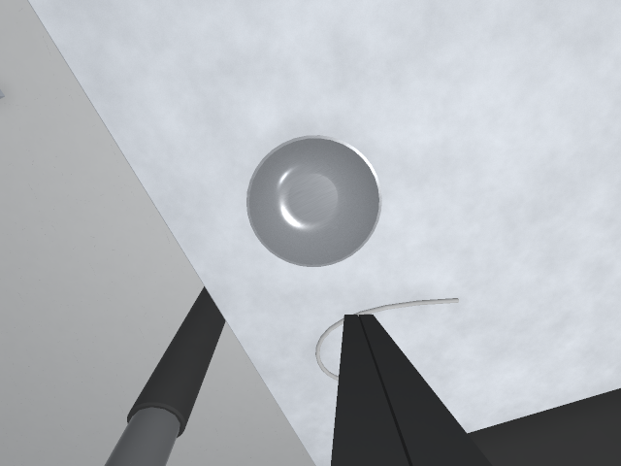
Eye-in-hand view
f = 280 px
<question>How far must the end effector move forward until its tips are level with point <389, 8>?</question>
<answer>24.6 centimeters.</answer>
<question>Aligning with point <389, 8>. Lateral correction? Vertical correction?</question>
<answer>Needs 6.7 centimeters to the right and 18.4 centimeters up to point at point <389, 8>.</answer>
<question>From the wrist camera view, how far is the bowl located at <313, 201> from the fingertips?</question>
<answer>23.9 centimeters from the fingertips.</answer>
